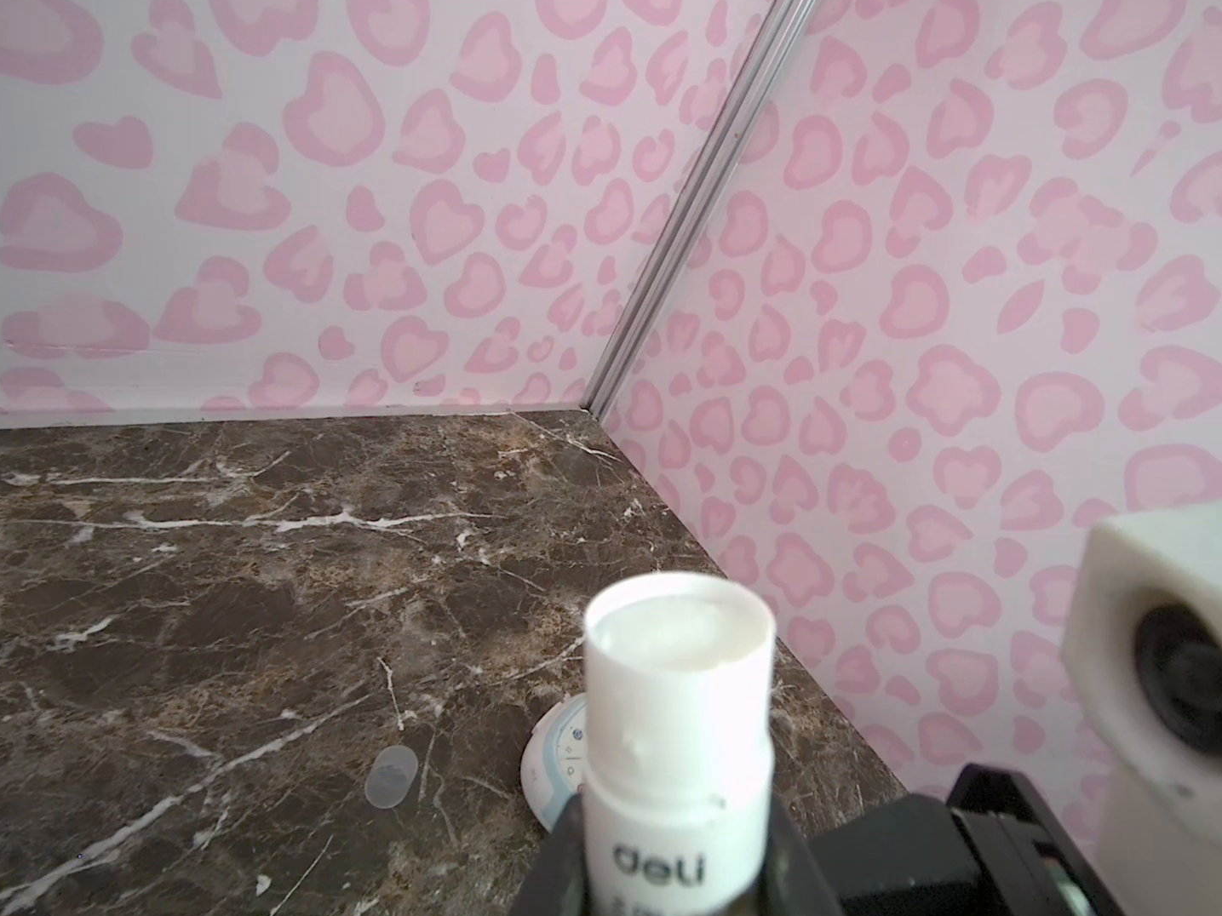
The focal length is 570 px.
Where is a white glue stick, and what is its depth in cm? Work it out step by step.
Pixel: (677, 632)
Endpoints: (583, 790), (769, 793)
Size in the image = √((769 − 583)² + (793 − 790)²) = 186 px
Actual size ≈ 2.3 cm
Distance = focal length × actual size / size in the image = 570 × 2.3 / 186 = 7.0 cm
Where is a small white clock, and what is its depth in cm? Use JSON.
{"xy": [552, 759], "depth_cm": 38.5}
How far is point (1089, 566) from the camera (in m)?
0.083
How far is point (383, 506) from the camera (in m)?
0.509
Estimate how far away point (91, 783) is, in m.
0.289
